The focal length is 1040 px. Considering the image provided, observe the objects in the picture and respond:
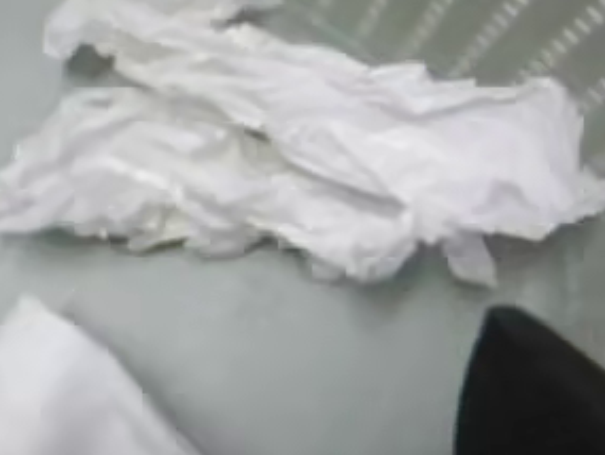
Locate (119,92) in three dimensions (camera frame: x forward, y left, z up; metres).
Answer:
(0.233, 0.041, 0.031)

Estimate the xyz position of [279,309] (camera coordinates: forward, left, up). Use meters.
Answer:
(0.232, 0.005, -0.018)

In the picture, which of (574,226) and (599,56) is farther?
(574,226)

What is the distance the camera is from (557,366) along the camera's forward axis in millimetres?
107

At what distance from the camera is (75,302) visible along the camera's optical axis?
0.756 ft

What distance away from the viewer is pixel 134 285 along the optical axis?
232mm

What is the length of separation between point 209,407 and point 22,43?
9.6cm

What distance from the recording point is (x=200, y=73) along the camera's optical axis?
9.05 inches

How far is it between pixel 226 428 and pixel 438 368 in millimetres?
47

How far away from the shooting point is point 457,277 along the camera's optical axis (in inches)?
9.24

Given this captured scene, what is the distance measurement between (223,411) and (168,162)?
0.183 ft

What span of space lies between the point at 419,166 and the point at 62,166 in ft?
0.257

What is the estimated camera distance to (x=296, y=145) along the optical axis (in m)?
0.224

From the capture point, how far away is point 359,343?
231mm

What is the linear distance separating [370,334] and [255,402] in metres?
0.029

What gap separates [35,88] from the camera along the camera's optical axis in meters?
0.239

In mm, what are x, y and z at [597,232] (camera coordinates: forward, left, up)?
(229, -61, -1)

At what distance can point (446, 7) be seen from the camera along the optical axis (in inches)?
8.44

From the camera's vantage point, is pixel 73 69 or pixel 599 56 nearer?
pixel 599 56

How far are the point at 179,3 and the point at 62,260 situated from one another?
0.210 feet
